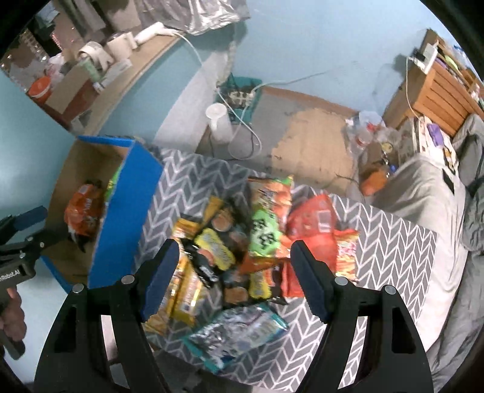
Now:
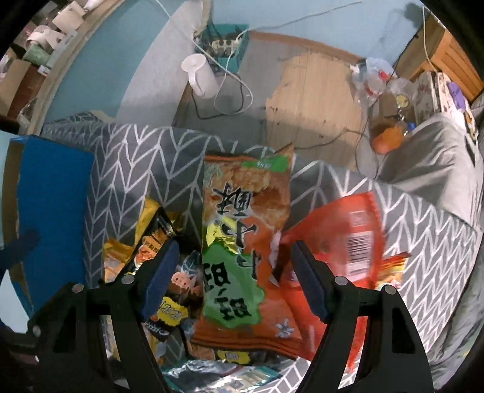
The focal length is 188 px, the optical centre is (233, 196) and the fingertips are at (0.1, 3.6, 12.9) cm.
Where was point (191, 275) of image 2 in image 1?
[240, 235]
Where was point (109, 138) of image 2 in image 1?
[179, 160]
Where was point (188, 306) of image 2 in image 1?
[235, 256]
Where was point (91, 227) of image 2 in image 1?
[155, 215]
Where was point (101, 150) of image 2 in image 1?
[171, 166]
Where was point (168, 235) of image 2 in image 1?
[231, 212]
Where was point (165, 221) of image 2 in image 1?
[230, 205]
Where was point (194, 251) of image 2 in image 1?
[242, 223]
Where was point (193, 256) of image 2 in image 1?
[242, 225]
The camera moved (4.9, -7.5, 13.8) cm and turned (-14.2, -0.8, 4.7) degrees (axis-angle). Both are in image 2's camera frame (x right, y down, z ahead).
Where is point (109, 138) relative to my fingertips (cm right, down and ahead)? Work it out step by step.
Same point in image 1: (179, 160)
Lens distortion: too large to triangulate
Depth by eye ≈ 19.8 cm
Right of the camera ≈ -16.3 cm
Down from the camera ≈ -7.6 cm
Offset = (right, down, depth) − fingertips = (-16.3, -7.6, 19.8) − (0.1, 3.6, 12.9) = (-16.4, -11.2, 6.9) cm
Is that point where the fingertips would close? no
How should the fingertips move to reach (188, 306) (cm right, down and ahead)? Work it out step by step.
Same point in image 1: (235, 256)
Lens distortion: too large to triangulate
Depth by eye ≈ 13.5 cm
Right of the camera ≈ -3.8 cm
Down from the camera ≈ 9.2 cm
Offset = (right, down, depth) − fingertips = (-3.8, 9.2, 13.5) − (0.1, 3.6, 12.9) = (-3.9, 5.6, 0.6) cm
Is that point where the fingertips would close? no
